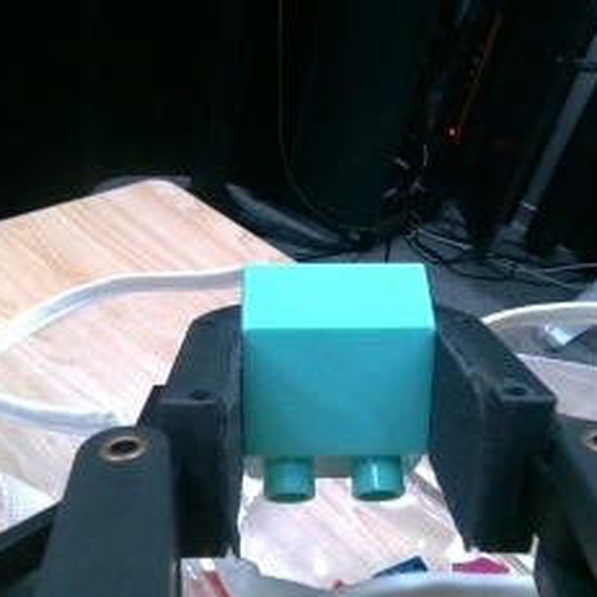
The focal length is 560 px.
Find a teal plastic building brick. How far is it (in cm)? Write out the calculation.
Pixel: (337, 319)
Endpoints: (338, 264), (338, 476)
Apparent size = 476 - 264 = 212 px
Physical size ~ 3.8 cm
Distance from the camera = focal length * physical size / apparent size = 560 * 3.8 / 212 = 10.0 cm
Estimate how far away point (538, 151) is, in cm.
188.8
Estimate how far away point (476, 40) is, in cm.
177.8
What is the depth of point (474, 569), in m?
0.301
